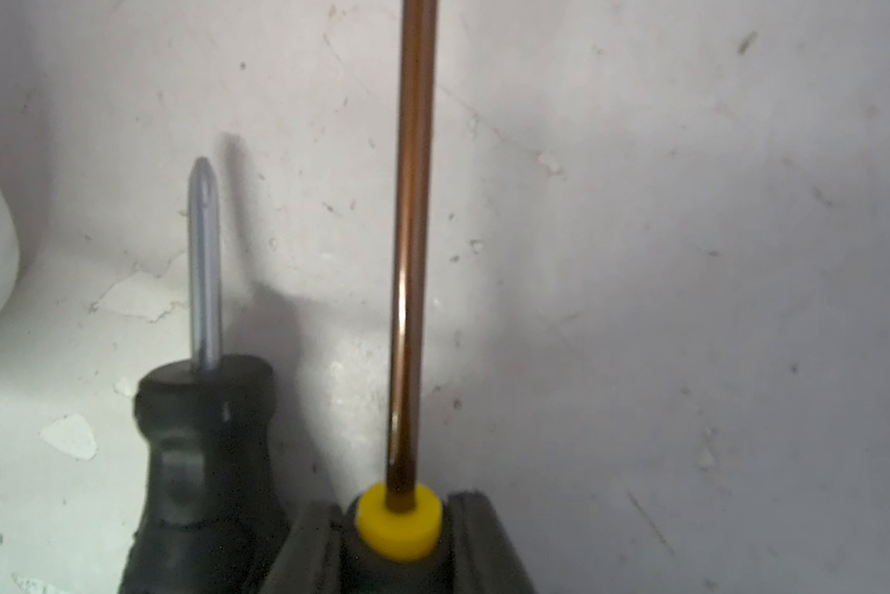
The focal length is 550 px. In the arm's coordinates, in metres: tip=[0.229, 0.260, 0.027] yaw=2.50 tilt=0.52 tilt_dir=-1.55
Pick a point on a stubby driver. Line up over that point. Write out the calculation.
Stubby driver: pixel (202, 499)
Where the gripper would land: (395, 531)
Offset right in the image ≈ -0.034 m
Offset up in the image ≈ 0.003 m
Image right, in the arm's axes = (cos(yaw), sin(yaw)) = (cos(2.50), sin(2.50)) = (-0.801, 0.598)
Image up, in the arm's axes = (-sin(yaw), cos(yaw)) = (-0.598, -0.801)
Move = offset right · image right + offset up · image up = -0.034 · (-0.801, 0.598) + 0.003 · (-0.598, -0.801) = (0.025, -0.023) m
Target = tip + move = (0.229, 0.260) + (0.025, -0.023) = (0.254, 0.237) m
Length of the move = √(0.025² + (-0.023)²) = 0.034 m
Lined up already (within 0.02 m)? 0.034 ≥ 0.02, so no
